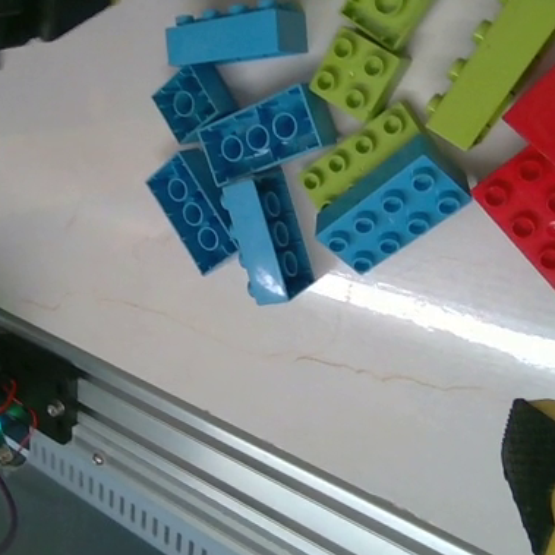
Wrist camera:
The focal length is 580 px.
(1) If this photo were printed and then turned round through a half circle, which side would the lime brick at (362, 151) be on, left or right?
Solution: left
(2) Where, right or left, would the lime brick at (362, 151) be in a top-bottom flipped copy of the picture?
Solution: right
